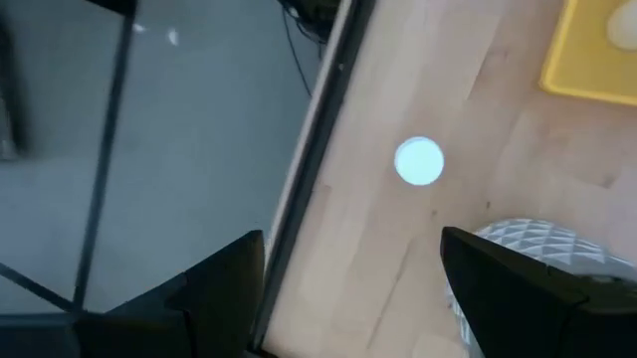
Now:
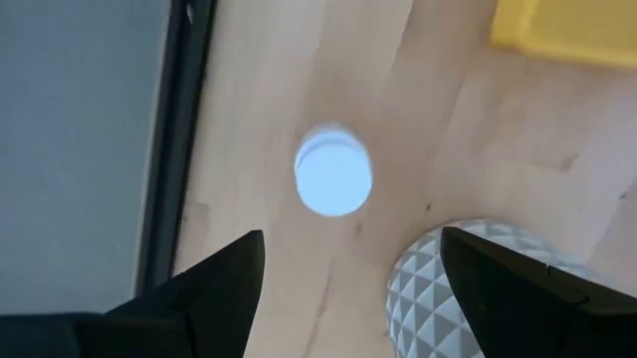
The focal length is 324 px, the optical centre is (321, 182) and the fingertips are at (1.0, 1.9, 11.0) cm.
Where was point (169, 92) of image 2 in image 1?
[321, 110]
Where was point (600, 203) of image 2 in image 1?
out of view
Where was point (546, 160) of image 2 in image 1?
[589, 177]
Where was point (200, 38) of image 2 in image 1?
[344, 80]
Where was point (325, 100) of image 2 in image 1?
[418, 121]
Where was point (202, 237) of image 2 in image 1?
[323, 209]
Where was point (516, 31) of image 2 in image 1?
[545, 79]
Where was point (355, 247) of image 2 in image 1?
[431, 227]
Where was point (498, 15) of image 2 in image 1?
[543, 68]
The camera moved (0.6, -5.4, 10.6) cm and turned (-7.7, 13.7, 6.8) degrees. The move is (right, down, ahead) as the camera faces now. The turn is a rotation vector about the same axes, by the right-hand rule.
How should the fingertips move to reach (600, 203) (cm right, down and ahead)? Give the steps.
Match in image 1: out of view, so can't triangulate
Estimated depth ≈ 22.7 cm
Right of the camera ≈ 19.9 cm
Down from the camera ≈ 1.5 cm
Offset = (right, down, depth) - fingertips = (19.9, 1.5, 22.7) - (1.0, 1.9, 11.0) = (18.9, -0.4, 11.7) cm
If I closed now, would that point be between the fingertips? no
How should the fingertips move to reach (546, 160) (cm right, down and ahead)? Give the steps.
Match in image 1: (589, 177)
Lens distortion: small
With the camera's turn undone = (589, 177) rotated by (7.7, -13.7, -6.8) degrees = (477, 113)
Disparity in x = 477 - 546 = -69 px
Pixels from centre = 477 - 321 = 156 px
Depth = (focal length · move right - pixels from centre · move ahead) / disparity = (324 · 0.6 - 156 · 10.6) / (-69) = (194.4 - 1653.6) / (-69) = -1459.2 / (-69) = 21.1 cm
Right of the camera ≈ 14.9 cm
Down from the camera ≈ -1.4 cm
Offset = (right, down, depth) - fingertips = (14.9, -1.4, 21.1) - (1.0, 1.9, 11.0) = (13.9, -3.3, 10.1) cm
If I closed now, would that point be between the fingertips? no
